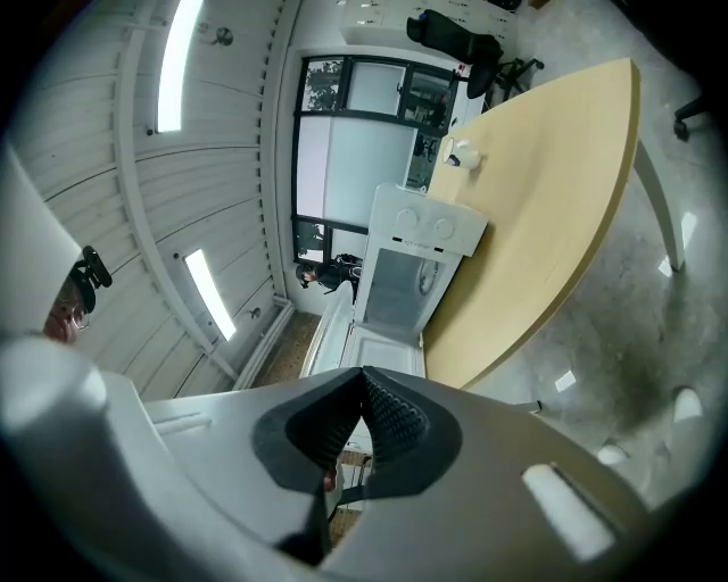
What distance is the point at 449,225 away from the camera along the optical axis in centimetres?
30.8

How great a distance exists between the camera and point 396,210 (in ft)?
1.022

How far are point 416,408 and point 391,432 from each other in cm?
2.8

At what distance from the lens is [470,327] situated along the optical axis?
0.320m

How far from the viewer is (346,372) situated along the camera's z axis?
9.7 centimetres

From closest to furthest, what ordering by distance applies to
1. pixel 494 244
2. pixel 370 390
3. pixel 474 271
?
pixel 370 390 → pixel 494 244 → pixel 474 271

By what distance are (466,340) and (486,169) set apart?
1.355 ft

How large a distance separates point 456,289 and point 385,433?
412 millimetres

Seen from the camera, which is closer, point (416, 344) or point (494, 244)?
point (494, 244)

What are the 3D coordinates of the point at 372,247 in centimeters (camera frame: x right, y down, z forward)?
(1.9, -10.3, 40.5)

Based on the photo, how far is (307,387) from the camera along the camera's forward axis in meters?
0.078

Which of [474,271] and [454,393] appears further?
[474,271]

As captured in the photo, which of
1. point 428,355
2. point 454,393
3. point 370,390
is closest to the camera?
point 454,393

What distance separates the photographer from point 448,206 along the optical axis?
11.42 inches

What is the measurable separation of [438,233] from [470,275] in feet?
0.426

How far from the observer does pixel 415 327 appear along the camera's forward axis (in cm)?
55.0

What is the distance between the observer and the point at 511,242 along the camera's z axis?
0.235 meters

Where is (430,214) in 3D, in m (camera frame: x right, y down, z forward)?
(0.127, -0.146, 0.304)

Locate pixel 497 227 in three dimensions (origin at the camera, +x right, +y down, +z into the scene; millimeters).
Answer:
(261, -122, 276)

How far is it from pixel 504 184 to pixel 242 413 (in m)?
0.467

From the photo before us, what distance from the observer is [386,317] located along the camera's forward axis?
0.614 m

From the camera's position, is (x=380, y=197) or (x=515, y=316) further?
(x=380, y=197)

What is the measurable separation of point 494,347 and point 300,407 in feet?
0.990
